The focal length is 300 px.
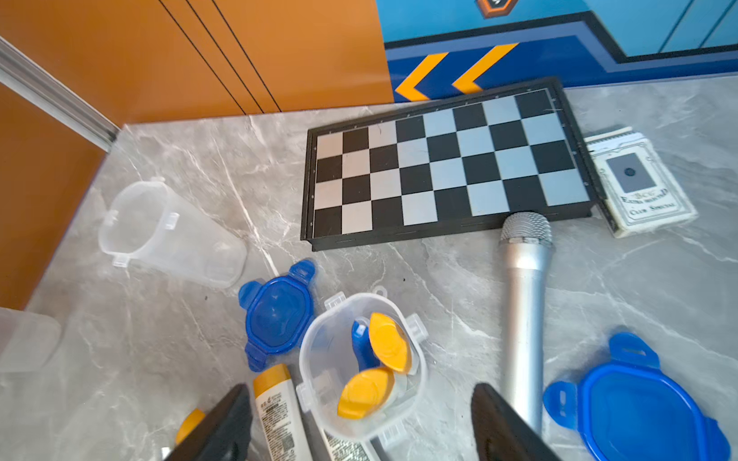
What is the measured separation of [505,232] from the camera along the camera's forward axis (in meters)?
0.31

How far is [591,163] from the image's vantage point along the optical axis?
0.31 metres

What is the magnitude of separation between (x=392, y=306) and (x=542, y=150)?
248 mm

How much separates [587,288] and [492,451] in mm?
283

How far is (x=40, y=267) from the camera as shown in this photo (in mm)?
524

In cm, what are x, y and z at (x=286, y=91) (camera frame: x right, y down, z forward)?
(-13.6, -21.1, 48.6)

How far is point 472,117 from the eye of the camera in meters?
0.37

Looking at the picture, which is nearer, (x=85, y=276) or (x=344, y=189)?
(x=344, y=189)

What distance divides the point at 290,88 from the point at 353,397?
43.7 centimetres

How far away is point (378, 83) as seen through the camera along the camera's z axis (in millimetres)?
452

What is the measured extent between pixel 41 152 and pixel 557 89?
2.740ft

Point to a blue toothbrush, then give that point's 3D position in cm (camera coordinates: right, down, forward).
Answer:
(361, 345), at (-0.6, 7.7, 21.8)

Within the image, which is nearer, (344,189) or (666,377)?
(666,377)

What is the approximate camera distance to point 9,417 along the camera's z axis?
1.299ft

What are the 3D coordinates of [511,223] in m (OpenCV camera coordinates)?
(0.141, -0.006, 0.304)

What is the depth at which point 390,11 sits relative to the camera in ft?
1.18

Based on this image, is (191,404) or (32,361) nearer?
(191,404)

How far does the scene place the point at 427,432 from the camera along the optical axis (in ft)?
0.94

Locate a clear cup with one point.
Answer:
(312, 338)
